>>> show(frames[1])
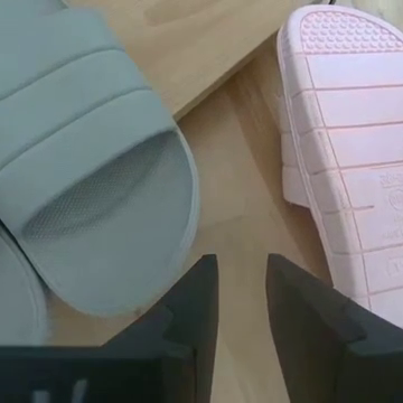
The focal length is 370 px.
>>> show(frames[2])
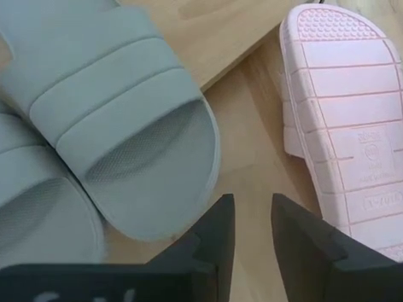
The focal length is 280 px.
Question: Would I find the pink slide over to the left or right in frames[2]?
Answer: Right

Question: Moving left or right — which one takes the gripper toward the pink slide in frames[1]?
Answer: Right

